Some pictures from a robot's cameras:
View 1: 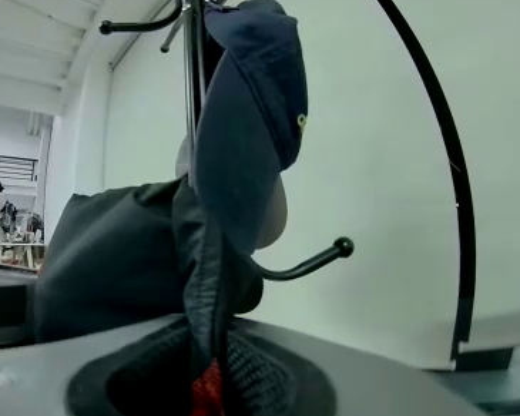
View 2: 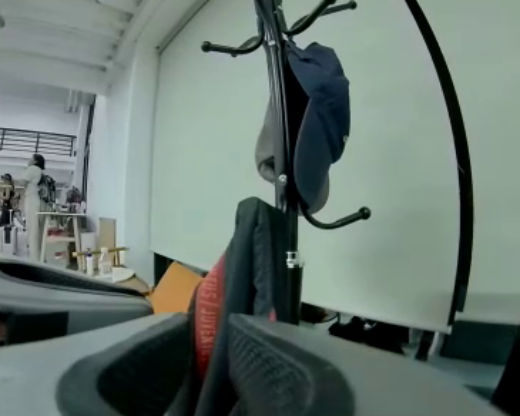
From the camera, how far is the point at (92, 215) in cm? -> 233.8 cm
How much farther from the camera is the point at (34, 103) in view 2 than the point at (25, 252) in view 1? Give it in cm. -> 216.1 cm
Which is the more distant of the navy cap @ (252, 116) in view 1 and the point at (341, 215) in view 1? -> The point at (341, 215) in view 1
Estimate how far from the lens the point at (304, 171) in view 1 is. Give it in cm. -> 54.3 cm
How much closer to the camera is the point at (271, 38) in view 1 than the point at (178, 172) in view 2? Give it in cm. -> 113.4 cm
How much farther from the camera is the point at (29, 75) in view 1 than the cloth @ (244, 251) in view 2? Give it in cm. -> 105.9 cm
